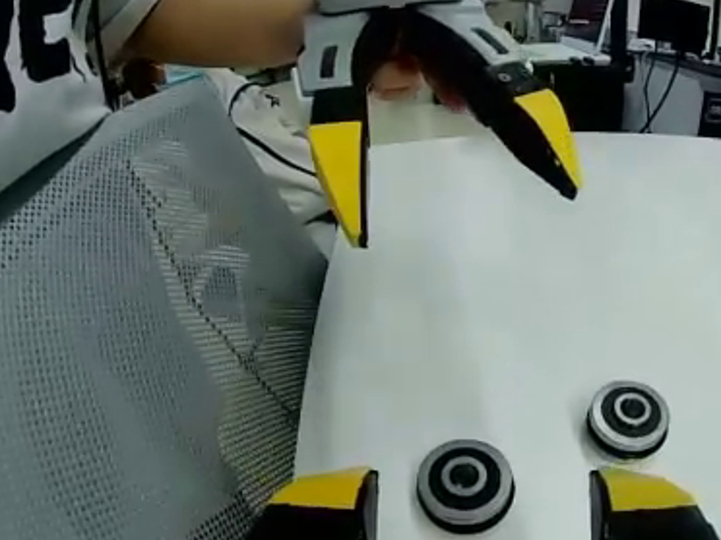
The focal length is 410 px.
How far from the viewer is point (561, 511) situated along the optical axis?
144 millimetres

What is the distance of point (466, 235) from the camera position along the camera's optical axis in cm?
35.0

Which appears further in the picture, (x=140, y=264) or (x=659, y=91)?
(x=659, y=91)

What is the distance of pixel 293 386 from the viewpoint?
27.8cm

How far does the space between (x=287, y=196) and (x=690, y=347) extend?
32.00 inches

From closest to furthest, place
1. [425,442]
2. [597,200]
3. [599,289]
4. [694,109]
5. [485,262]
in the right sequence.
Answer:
[425,442], [599,289], [485,262], [597,200], [694,109]

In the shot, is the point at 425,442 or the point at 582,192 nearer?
the point at 425,442

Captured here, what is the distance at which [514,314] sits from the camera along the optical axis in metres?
0.26

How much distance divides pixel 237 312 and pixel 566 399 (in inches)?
8.16

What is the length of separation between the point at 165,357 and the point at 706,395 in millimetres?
306

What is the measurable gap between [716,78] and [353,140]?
2.12 m

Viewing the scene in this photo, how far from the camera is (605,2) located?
50.3 centimetres

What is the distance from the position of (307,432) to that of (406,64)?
0.21 meters

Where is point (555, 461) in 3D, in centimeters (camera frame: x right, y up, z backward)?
(8.9, -9.4, -16.6)

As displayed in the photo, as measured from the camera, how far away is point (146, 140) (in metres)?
0.23

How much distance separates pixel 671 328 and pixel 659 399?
8.3cm

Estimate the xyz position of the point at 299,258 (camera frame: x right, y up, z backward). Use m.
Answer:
(-0.051, 0.010, -0.341)

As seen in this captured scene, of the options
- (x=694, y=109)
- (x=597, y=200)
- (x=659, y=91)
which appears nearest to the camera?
(x=597, y=200)

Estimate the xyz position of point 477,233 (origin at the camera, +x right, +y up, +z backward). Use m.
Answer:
(0.102, 0.033, -0.349)

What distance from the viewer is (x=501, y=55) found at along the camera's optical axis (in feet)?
0.52

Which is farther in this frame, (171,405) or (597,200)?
(597,200)

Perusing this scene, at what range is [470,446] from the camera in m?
0.17

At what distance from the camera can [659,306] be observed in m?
0.23
